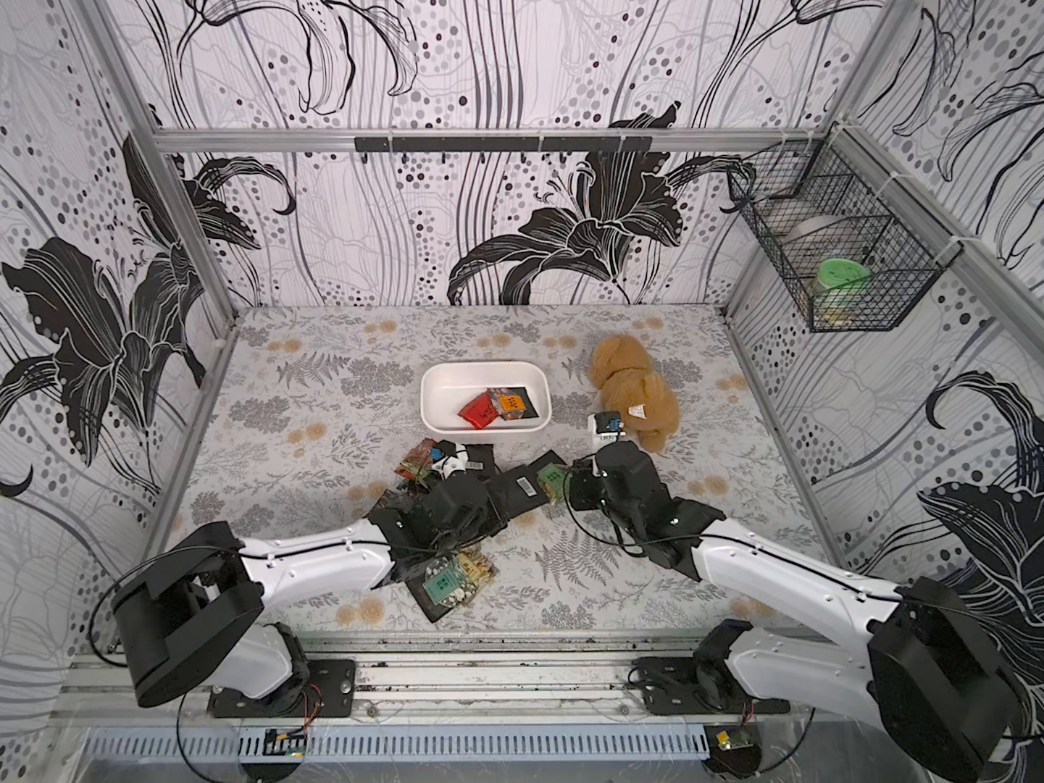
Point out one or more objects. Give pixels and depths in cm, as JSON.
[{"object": "black bar on rail", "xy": [606, 145], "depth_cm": 92.5}, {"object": "black wire basket", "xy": [848, 243], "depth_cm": 81.1}, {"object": "green lid cup", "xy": [839, 288], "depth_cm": 72.9}, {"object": "white cable duct", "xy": [108, 746], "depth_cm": 71.9}]
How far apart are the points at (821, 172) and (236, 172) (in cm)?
105.8
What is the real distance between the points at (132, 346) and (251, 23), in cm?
55.8
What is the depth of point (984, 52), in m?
0.68
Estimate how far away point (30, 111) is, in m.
0.69
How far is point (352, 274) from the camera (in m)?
1.20
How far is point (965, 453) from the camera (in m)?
0.71
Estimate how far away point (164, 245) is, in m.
1.01
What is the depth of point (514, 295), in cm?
125.8
